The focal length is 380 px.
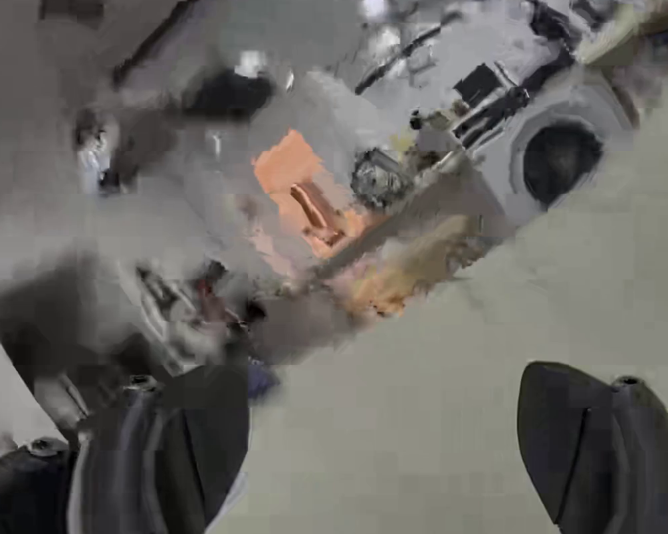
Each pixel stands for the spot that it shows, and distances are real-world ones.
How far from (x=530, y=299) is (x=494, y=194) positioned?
0.86 metres

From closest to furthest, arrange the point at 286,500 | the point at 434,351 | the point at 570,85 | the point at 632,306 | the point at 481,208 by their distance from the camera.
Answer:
1. the point at 632,306
2. the point at 286,500
3. the point at 434,351
4. the point at 570,85
5. the point at 481,208

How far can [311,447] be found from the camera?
0.59 metres

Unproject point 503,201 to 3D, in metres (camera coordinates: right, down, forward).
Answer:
(0.633, -0.232, 1.316)

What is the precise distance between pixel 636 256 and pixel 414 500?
44.9cm

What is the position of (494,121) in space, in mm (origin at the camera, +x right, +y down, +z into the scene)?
(578, -513, 1216)

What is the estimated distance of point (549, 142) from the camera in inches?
47.78

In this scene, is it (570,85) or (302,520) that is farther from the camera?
(570,85)

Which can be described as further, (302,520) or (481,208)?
(481,208)

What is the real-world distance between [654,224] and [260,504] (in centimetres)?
73.5

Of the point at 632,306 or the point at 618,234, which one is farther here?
the point at 618,234

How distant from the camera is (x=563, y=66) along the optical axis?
1.09m

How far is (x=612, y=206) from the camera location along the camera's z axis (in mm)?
596

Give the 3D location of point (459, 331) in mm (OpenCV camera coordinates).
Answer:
(218, 119, 647)

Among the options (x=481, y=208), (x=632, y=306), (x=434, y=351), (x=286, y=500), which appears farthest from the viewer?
(x=481, y=208)

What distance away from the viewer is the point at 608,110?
1097mm

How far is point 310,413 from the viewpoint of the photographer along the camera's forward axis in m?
0.71

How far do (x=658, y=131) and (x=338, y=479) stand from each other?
3.308ft

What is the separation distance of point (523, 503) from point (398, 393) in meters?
0.32

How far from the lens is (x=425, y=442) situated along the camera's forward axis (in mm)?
452

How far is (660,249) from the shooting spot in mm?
407

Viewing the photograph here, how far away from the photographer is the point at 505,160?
1.25 metres

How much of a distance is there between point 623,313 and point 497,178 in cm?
101.1
